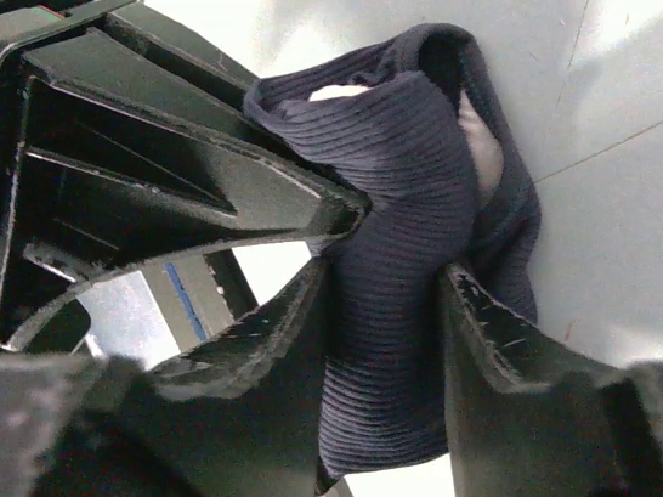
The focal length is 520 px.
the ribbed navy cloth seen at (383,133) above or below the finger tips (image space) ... Above.
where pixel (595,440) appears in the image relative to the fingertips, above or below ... Below.
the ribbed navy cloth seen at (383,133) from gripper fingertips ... 5cm.
